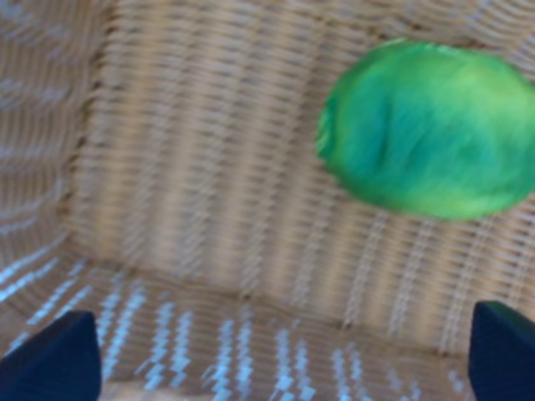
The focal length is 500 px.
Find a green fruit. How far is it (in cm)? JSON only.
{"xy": [426, 134], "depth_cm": 16.5}
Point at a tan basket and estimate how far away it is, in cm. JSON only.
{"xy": [171, 206], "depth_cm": 21.4}
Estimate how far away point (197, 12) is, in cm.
20.6
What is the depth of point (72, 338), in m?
0.105
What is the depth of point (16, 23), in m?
0.162
